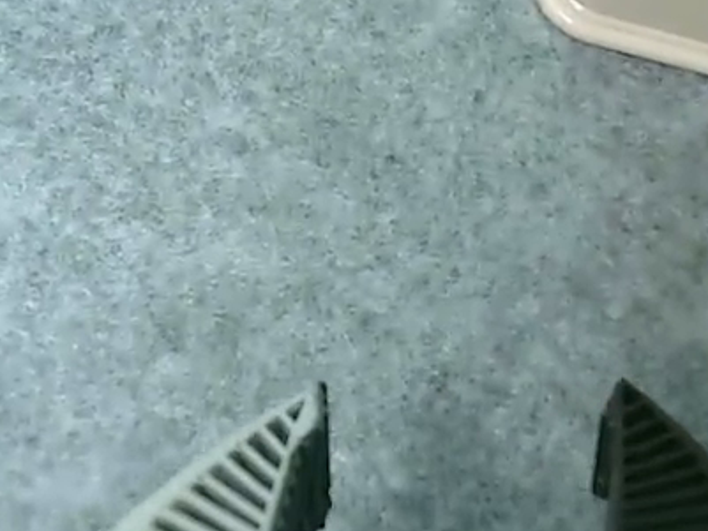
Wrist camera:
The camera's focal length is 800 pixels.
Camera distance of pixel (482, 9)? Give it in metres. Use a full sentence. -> The z-distance from the camera to pixel (482, 9) is 0.187 m.
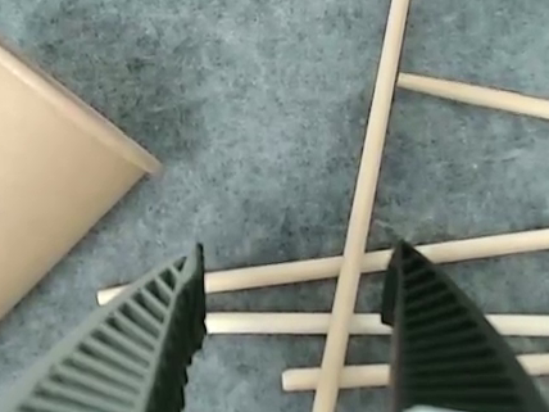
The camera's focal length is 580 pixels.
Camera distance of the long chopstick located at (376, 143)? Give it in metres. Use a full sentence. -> The z-distance from the camera to the long chopstick located at (376, 143) is 0.179 m.
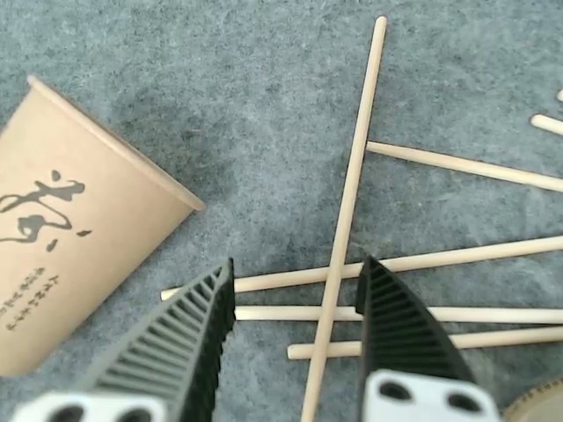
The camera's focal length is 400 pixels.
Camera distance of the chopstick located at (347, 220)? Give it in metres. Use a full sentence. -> The z-distance from the camera to the chopstick located at (347, 220) is 0.176 m.
